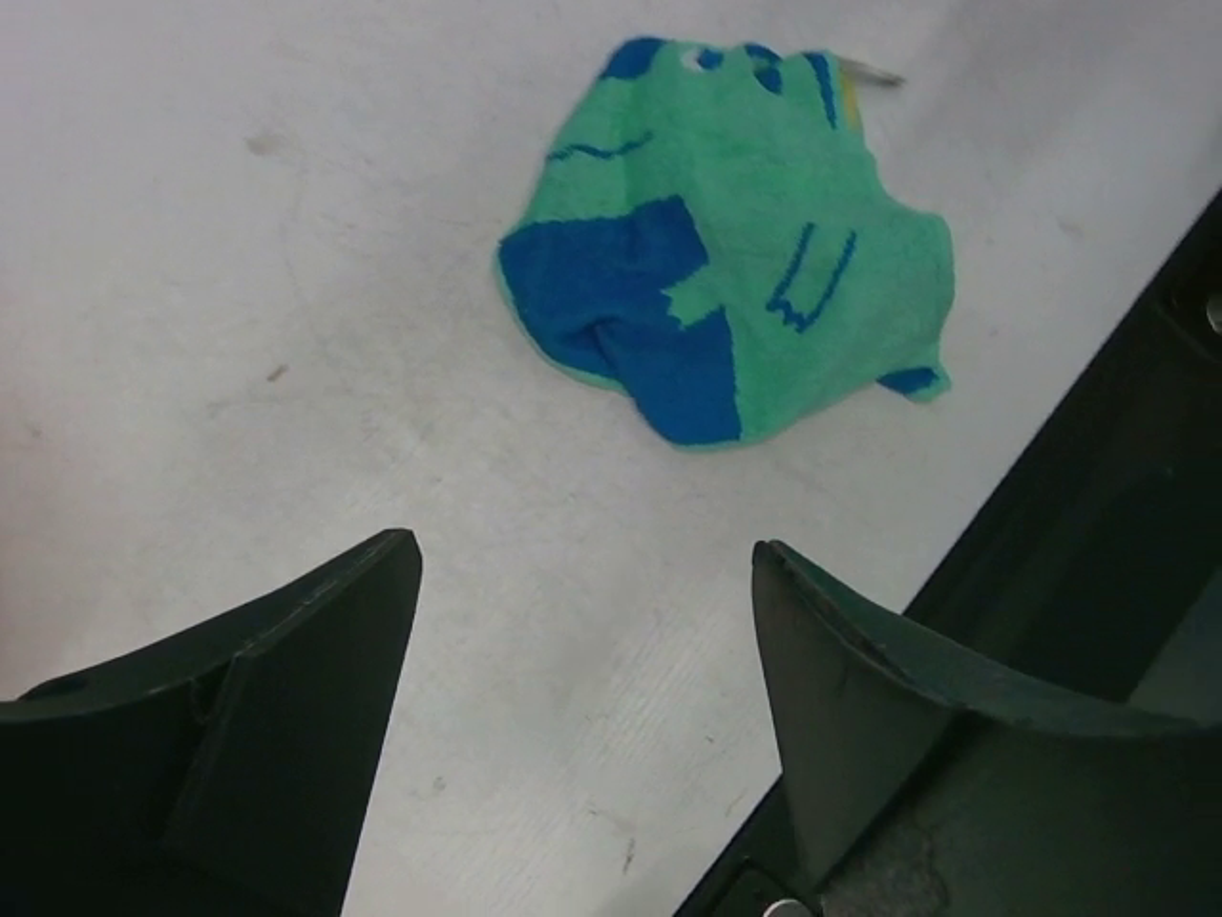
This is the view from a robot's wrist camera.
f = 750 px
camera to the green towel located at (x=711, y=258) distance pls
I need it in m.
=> The camera is 0.41 meters from the green towel located at (x=711, y=258).
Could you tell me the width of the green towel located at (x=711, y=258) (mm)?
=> I'd put it at 240 millimeters.
